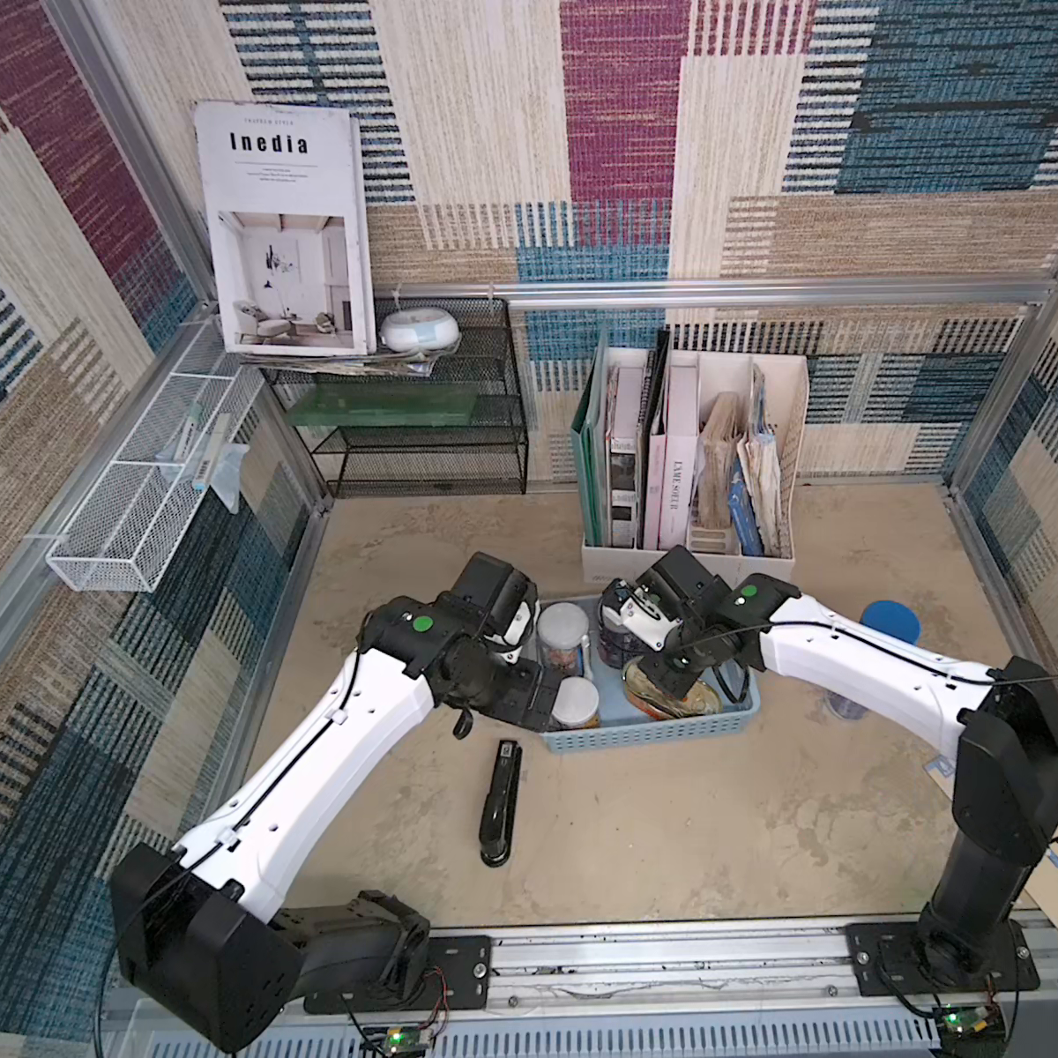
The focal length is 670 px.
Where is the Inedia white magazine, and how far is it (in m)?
(286, 185), 0.774 m
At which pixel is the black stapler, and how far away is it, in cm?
(498, 820), 81.9 cm
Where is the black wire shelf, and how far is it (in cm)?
(435, 405), 104.8 cm
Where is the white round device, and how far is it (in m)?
(413, 330), 0.871 m
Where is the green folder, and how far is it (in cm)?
(589, 429), 86.6 cm
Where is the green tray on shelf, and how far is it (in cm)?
(412, 405), 104.1 cm
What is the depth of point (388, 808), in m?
0.870
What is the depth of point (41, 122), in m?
0.677
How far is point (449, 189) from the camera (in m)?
0.856
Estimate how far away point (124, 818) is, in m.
0.775
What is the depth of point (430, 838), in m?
0.846
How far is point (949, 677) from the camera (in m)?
0.502
